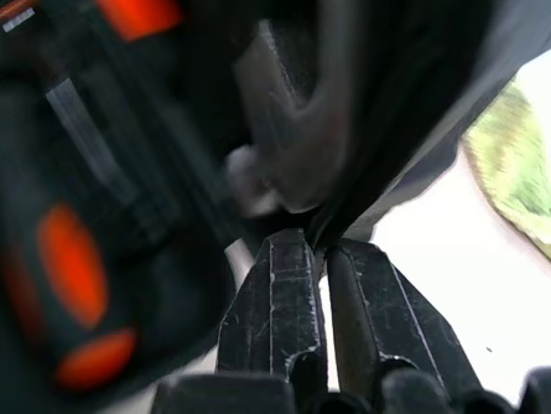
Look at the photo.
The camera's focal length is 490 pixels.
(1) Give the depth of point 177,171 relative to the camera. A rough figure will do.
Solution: 15 cm.
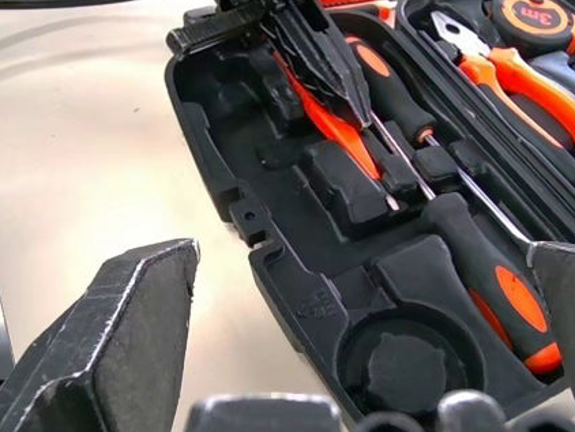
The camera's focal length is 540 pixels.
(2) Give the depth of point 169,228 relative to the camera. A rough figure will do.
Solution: 25 cm.
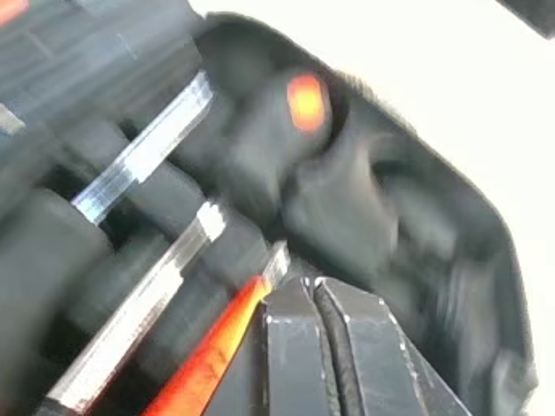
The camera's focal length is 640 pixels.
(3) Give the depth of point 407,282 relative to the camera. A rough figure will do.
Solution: 20 cm.
